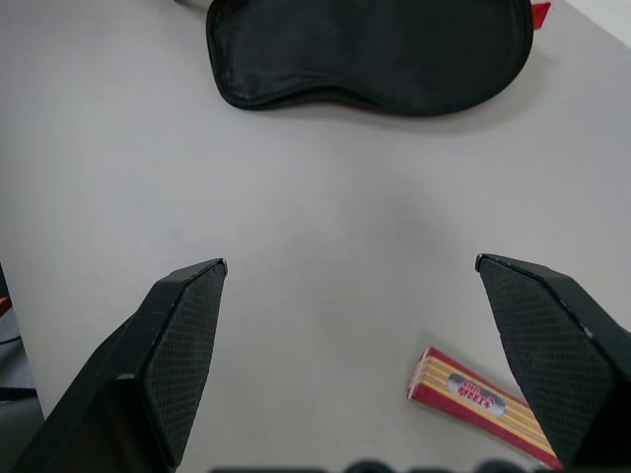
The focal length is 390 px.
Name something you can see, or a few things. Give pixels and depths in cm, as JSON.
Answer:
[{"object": "table tennis paddle", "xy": [480, 401], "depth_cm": 20.6}]

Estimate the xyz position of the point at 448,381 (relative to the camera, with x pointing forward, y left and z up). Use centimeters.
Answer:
(20.7, -7.4, -7.8)

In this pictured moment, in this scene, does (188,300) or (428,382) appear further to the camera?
(428,382)

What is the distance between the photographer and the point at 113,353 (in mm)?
62

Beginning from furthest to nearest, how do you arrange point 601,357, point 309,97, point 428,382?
point 309,97, point 428,382, point 601,357

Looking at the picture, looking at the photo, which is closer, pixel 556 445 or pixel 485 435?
pixel 556 445

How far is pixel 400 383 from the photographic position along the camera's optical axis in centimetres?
22.1

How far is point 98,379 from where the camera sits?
5.8 centimetres

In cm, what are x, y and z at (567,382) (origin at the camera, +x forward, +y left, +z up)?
(6.8, -4.6, -2.6)

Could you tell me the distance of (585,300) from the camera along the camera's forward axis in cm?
7.1

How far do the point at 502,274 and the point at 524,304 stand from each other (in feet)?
0.039

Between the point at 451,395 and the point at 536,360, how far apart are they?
0.467 ft

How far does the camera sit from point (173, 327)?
0.226 feet

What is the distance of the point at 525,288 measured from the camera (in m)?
0.083

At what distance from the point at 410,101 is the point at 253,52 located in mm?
137

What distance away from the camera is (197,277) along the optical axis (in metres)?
0.084

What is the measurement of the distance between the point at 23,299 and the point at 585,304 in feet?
0.921

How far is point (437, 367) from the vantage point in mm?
209
